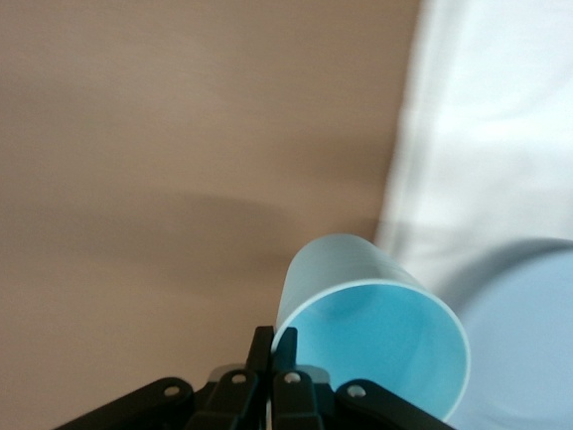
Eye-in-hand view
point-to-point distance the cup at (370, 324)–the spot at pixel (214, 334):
13.8 cm
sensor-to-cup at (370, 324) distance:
21.2 cm
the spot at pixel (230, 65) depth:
25.1 cm
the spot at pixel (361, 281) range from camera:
13.7 cm
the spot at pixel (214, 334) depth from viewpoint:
29.8 cm
